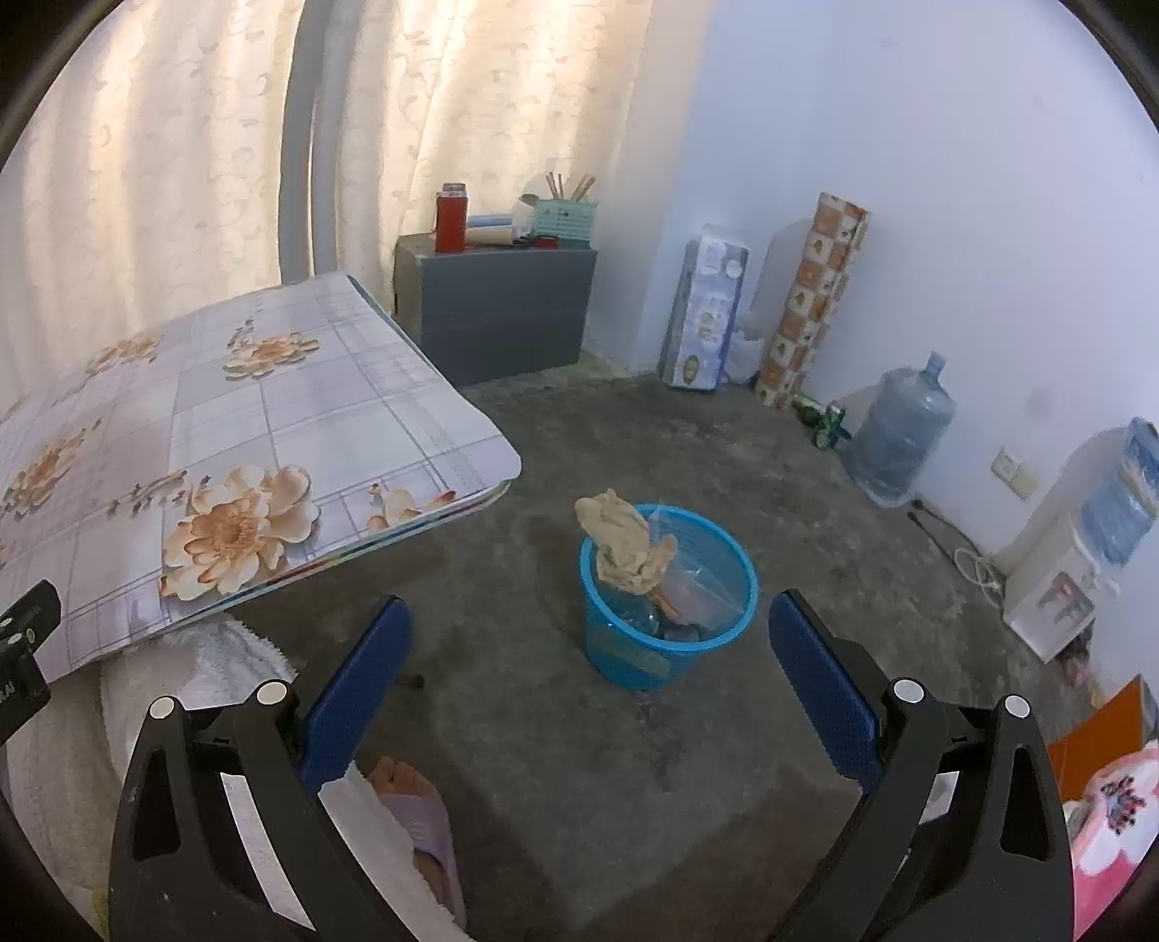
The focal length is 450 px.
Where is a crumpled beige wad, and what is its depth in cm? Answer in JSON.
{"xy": [627, 540], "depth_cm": 54.8}
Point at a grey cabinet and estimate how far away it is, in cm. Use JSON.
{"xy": [500, 305], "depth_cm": 105.8}
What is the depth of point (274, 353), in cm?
33.9
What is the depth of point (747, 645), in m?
0.680
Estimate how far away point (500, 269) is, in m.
0.996
